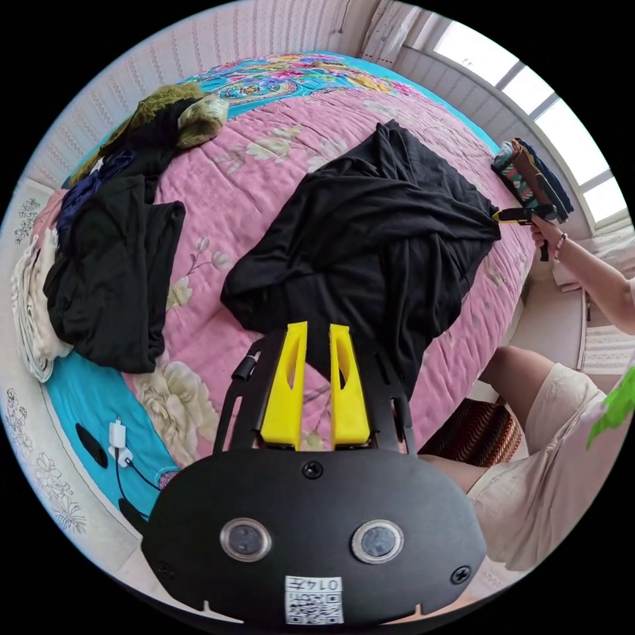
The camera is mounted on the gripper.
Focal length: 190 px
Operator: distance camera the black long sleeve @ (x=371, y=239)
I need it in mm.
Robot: Somewhere near 266 mm.
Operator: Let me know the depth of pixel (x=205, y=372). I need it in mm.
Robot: 238 mm.
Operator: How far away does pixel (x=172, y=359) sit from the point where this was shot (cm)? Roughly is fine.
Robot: It's roughly 23 cm from the lens.
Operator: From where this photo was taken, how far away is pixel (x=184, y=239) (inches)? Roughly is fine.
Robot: The camera is 10 in from pixel (x=184, y=239).
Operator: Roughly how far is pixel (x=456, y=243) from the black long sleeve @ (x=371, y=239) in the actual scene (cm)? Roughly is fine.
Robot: ~21 cm
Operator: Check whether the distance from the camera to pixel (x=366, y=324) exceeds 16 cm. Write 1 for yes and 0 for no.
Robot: 1
